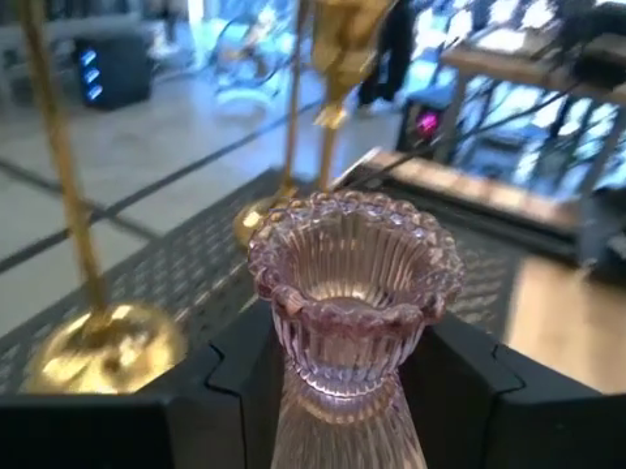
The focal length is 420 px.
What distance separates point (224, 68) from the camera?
381.8cm

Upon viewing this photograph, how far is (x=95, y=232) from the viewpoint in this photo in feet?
6.427

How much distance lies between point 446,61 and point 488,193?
118.1cm

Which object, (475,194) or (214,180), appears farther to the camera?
(214,180)

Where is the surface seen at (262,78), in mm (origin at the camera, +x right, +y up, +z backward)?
(-457, 1411, -3822)

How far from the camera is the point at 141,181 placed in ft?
7.869

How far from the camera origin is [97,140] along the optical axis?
109.86 inches

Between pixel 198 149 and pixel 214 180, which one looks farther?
pixel 198 149

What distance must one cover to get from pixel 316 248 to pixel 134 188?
2.453 m

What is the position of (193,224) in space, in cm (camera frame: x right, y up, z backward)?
(-8.6, 0.7, -30.4)

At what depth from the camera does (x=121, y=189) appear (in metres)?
2.297

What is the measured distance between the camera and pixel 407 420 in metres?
0.100

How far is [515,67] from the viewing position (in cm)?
159.2

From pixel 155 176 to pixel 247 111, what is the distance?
129.7cm

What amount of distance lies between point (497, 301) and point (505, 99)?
2.987 m

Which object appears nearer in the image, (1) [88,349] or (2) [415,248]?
(2) [415,248]

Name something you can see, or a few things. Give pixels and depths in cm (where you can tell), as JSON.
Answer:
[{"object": "dull pink glass holder", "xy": [354, 293]}, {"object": "narrow waist", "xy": [342, 399], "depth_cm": 9.2}]

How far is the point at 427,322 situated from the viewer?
75 mm
